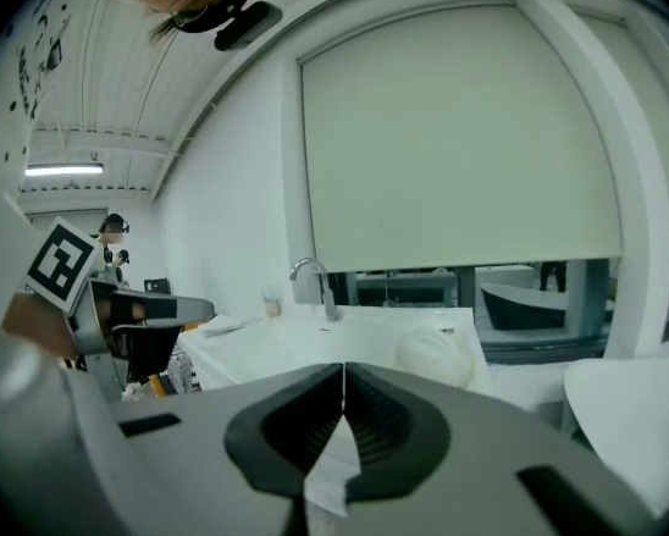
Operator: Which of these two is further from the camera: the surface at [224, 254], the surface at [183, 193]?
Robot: surface at [183, 193]
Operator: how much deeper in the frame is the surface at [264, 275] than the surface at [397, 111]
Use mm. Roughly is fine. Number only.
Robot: 307
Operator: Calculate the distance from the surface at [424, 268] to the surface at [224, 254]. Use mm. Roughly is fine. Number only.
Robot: 1285
